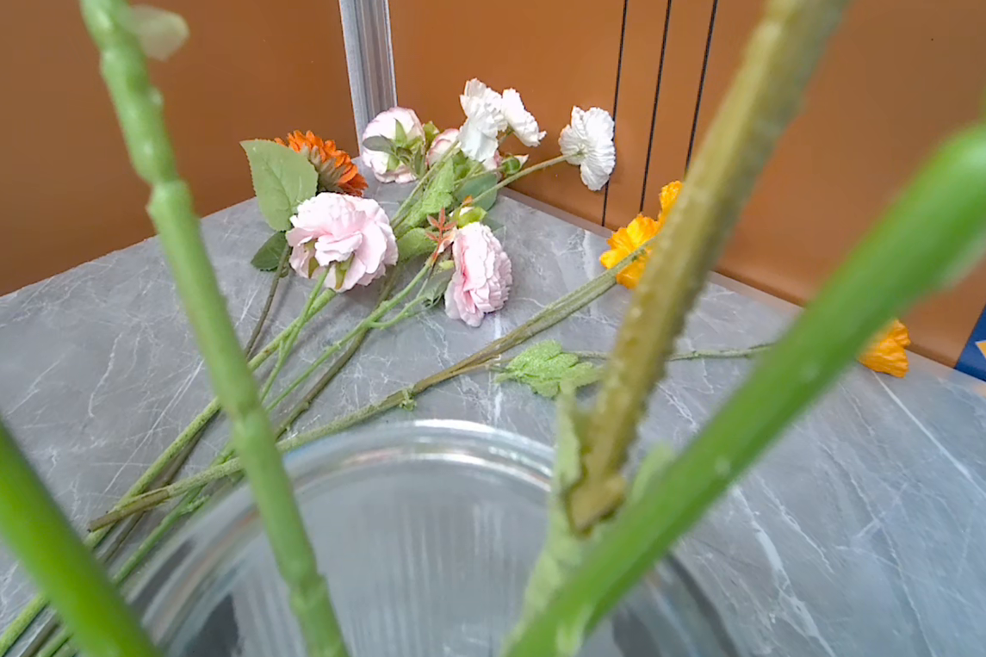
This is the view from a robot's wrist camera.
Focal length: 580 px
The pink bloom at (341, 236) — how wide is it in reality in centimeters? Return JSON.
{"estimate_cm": 7.7}

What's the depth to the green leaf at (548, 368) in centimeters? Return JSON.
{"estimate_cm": 36.8}

